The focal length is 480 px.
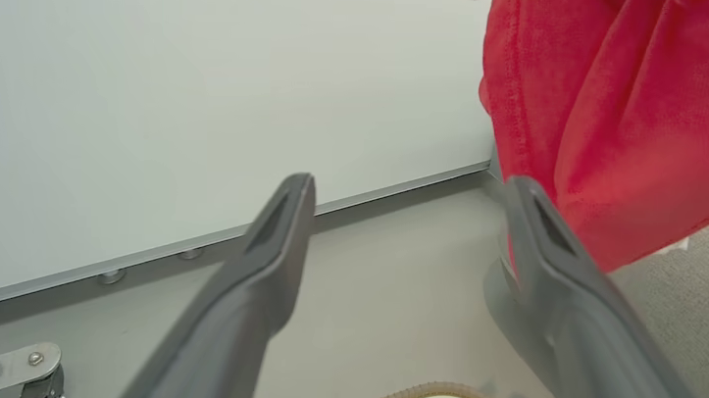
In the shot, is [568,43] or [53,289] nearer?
[568,43]

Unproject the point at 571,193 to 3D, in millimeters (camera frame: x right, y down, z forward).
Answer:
(94, -2, 198)

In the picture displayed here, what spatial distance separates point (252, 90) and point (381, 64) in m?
0.189

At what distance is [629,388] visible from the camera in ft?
0.201

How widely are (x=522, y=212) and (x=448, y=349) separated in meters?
0.621

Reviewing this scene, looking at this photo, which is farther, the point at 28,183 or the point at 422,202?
the point at 422,202

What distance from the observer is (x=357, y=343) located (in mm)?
675

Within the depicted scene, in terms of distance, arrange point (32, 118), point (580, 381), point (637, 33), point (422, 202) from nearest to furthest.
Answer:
point (580, 381), point (637, 33), point (32, 118), point (422, 202)

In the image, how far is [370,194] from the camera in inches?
32.30

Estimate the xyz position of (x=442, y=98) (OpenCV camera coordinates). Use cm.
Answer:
(14.7, -16.6, 76.5)

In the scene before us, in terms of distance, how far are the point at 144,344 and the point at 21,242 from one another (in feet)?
0.647

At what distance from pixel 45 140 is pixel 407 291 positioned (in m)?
0.515

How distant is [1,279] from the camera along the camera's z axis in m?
0.617

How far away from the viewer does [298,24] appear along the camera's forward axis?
0.587 meters

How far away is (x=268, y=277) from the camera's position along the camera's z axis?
0.268ft

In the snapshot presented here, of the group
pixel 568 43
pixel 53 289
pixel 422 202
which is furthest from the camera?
pixel 422 202

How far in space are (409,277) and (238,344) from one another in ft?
2.342

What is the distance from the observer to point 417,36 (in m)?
0.674

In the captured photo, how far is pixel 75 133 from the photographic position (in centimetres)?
55.2

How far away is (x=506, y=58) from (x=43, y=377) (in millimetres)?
597

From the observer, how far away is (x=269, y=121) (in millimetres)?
651

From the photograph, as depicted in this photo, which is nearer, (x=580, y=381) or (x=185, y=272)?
(x=580, y=381)

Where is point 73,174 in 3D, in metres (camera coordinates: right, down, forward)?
(-0.327, -0.029, 0.579)
